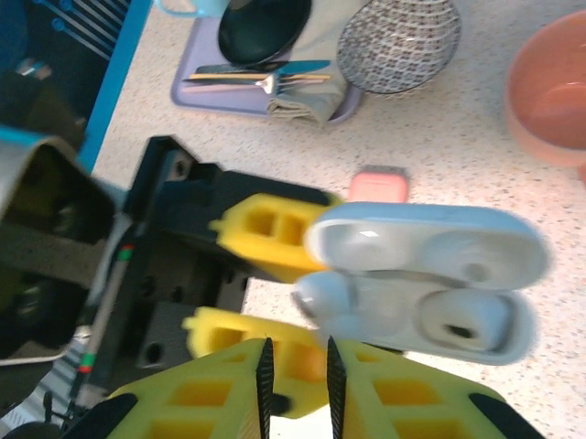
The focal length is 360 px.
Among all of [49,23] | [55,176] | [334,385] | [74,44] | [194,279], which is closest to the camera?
[334,385]

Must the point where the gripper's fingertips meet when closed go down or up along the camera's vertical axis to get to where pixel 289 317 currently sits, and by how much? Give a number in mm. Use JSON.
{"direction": "down", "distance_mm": 73}

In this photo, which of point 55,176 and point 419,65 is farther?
point 419,65

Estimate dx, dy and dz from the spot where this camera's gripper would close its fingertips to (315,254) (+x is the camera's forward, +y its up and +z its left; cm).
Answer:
(0.9, 2.6, -0.5)

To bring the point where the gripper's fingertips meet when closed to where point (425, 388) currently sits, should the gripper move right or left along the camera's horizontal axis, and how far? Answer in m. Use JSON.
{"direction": "right", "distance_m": 0.023}

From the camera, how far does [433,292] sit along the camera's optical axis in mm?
97

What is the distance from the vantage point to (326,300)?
9.7cm

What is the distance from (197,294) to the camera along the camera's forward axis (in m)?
0.134

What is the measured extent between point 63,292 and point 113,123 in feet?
1.941

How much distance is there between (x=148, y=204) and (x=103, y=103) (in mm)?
649

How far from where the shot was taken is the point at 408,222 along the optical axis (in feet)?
0.281

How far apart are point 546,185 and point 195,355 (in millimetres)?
348

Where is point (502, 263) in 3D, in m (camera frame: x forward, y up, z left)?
(0.086, -0.010, -0.050)

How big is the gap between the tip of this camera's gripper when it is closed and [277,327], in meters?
0.011

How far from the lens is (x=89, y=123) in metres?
0.658

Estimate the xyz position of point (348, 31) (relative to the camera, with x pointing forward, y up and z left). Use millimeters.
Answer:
(380, 205, -58)

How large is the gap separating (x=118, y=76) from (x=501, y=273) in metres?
0.732

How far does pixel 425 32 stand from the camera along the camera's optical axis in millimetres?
380

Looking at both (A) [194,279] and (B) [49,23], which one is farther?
(B) [49,23]

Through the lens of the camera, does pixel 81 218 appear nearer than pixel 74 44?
Yes

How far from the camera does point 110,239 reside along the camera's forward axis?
4.79 inches

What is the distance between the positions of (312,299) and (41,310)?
3.24 inches

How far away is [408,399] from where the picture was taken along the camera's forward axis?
0.229 feet

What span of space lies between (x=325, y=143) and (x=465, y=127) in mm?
154

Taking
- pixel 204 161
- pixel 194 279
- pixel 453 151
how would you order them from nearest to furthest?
1. pixel 194 279
2. pixel 453 151
3. pixel 204 161

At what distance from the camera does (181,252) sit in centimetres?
12.5

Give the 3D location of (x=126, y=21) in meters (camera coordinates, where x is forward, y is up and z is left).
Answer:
(0.678, 0.386, 0.320)
